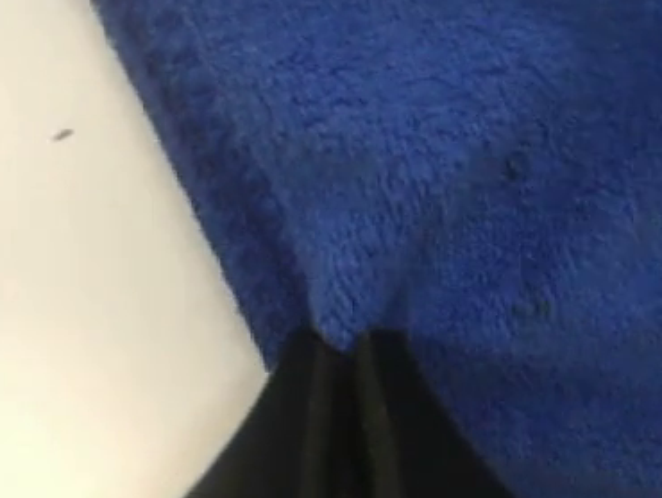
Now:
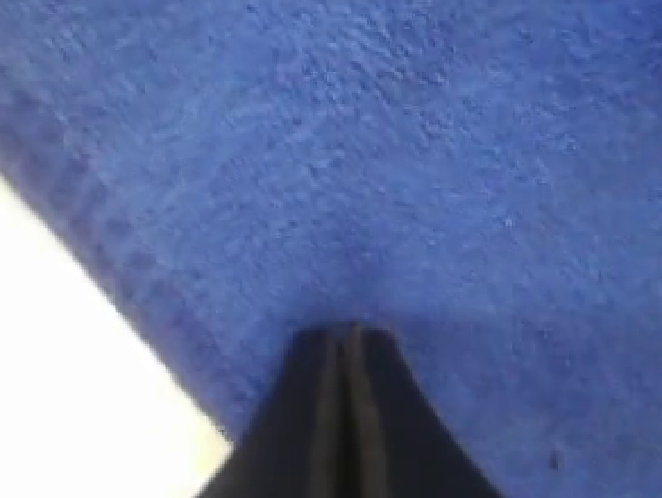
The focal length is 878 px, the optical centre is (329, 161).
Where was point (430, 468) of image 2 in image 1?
on the gripper
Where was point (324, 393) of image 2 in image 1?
on the gripper
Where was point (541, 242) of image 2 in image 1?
out of view
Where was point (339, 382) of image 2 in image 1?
on the gripper
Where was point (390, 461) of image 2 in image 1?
on the gripper
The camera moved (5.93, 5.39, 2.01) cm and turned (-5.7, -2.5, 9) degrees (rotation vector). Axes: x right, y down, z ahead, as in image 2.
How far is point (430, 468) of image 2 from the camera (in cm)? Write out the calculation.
Same point in image 1: it moves with the camera, so can't triangulate
Estimated depth: about 8.2 cm
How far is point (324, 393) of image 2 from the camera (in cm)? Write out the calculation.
Same point in image 1: it moves with the camera, so can't triangulate
Estimated depth: about 9.7 cm
